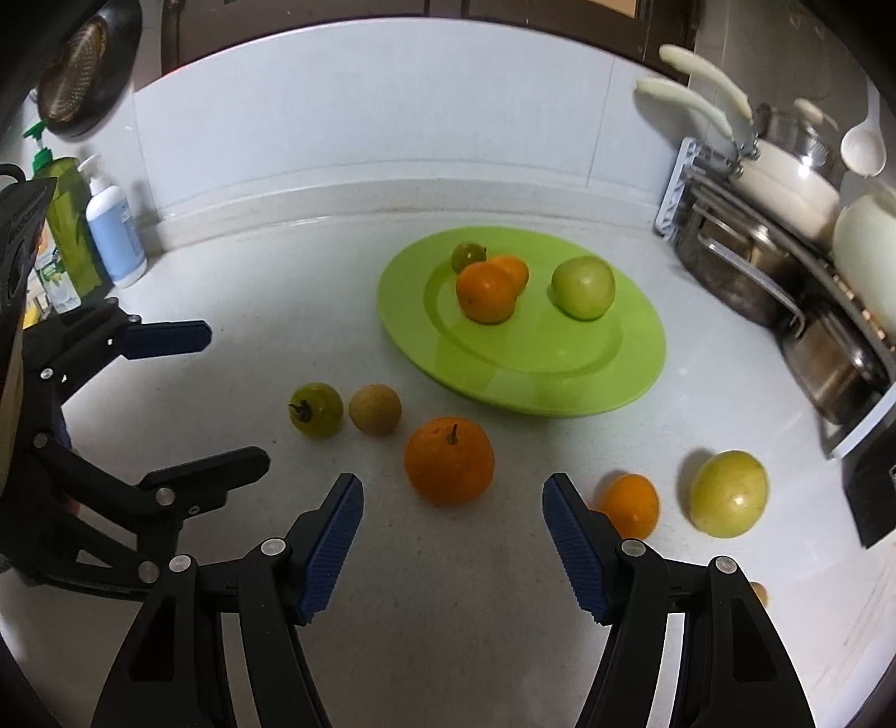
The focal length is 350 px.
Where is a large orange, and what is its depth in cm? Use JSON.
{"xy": [449, 456], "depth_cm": 14.2}
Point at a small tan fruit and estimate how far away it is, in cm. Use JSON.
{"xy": [374, 407], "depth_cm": 17.0}
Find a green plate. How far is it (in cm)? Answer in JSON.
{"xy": [539, 362], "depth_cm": 22.0}
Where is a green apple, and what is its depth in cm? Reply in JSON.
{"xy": [583, 284], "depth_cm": 22.6}
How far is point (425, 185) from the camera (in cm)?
35.4
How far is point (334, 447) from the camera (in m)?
0.176
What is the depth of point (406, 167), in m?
0.343
